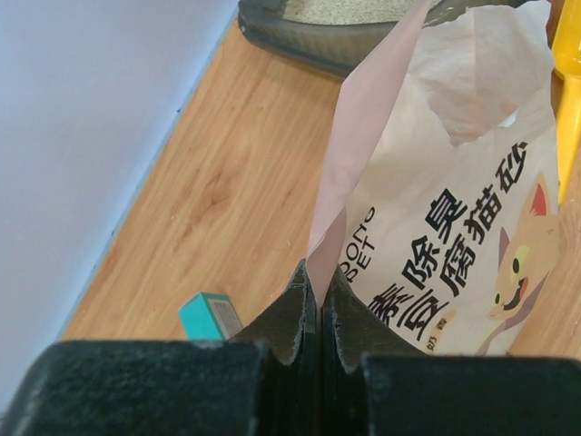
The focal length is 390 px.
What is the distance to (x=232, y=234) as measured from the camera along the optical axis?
1.696 feet

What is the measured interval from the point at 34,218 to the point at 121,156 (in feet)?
0.48

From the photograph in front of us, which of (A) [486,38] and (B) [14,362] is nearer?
(A) [486,38]

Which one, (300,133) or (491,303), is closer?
(491,303)

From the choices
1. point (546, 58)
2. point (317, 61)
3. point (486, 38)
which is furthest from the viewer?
point (317, 61)

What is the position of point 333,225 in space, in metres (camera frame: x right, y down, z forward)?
(0.013, 0.002, 0.117)

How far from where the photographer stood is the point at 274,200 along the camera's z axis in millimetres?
499

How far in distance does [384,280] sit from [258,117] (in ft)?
1.40

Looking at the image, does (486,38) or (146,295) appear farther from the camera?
(146,295)

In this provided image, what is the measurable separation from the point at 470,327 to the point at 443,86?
0.444 ft

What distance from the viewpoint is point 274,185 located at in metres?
0.51

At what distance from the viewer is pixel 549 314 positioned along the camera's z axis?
0.31 metres

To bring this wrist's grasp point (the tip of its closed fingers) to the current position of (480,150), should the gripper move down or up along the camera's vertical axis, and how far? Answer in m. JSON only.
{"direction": "up", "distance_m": 0.053}

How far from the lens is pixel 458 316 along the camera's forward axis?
0.683ft

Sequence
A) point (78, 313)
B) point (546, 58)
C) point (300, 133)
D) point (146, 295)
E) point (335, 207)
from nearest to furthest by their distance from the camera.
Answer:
1. point (335, 207)
2. point (546, 58)
3. point (300, 133)
4. point (146, 295)
5. point (78, 313)

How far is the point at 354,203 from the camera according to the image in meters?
0.15

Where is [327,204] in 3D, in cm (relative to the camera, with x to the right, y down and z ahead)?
(1.1, -0.4, 11.9)

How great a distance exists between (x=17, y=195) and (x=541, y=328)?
636mm

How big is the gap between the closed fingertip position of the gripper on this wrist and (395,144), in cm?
5.7

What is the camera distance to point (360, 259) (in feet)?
0.52

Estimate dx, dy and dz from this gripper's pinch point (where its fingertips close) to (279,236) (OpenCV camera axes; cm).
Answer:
(-2.4, 0.4, 33.0)

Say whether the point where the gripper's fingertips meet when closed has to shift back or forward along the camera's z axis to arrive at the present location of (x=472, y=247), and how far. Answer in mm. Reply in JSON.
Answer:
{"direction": "forward", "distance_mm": 52}

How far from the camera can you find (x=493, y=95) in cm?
18.3

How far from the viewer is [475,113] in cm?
18.1

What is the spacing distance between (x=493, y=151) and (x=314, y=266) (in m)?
0.14

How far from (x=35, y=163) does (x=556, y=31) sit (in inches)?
24.75

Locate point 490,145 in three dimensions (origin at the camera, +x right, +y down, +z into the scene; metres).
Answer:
(0.103, -0.037, 0.193)
